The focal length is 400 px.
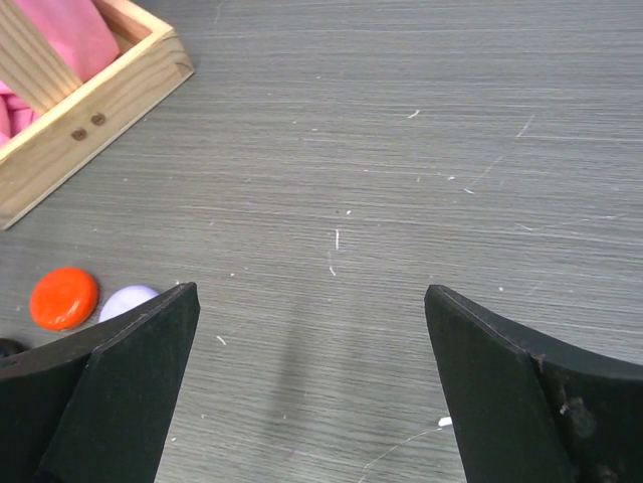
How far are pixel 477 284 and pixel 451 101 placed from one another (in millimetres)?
170

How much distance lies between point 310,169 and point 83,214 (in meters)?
0.21

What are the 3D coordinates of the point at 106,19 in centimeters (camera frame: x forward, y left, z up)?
(41.8, 22.4, 24.2)

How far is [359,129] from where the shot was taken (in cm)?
34.8

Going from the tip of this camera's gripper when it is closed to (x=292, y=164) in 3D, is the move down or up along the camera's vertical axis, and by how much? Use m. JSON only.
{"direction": "up", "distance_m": 0.088}

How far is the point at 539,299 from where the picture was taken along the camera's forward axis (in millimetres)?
268

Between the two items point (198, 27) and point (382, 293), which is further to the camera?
point (198, 27)

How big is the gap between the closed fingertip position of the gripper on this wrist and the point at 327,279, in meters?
0.14

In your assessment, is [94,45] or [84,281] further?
[94,45]

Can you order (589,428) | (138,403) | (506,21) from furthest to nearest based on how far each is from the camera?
(506,21) > (138,403) > (589,428)

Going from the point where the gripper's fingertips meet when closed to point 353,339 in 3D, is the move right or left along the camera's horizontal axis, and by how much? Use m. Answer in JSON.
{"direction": "right", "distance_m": 0.028}

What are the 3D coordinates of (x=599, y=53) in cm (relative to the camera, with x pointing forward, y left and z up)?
(34.8, -25.2, 17.1)

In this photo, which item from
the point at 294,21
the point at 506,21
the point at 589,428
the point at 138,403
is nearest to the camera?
the point at 589,428

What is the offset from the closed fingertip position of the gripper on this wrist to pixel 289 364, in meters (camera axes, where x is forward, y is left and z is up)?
(0.122, 0.016, -0.064)

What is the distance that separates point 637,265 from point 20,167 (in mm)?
480

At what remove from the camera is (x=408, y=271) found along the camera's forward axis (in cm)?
28.8

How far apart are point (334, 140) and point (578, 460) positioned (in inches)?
12.20

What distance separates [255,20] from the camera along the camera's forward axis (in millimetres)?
428

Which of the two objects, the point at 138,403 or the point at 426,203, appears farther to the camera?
the point at 426,203

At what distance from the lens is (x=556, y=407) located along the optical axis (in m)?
0.07

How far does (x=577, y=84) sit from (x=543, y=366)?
36.1cm

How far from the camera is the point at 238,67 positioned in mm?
401

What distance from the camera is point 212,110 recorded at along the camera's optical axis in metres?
0.38

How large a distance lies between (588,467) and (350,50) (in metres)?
0.40

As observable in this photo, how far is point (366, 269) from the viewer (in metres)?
0.29

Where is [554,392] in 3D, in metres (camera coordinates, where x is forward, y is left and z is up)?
(0.069, -0.042, -0.026)

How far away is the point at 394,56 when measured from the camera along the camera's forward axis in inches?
14.91
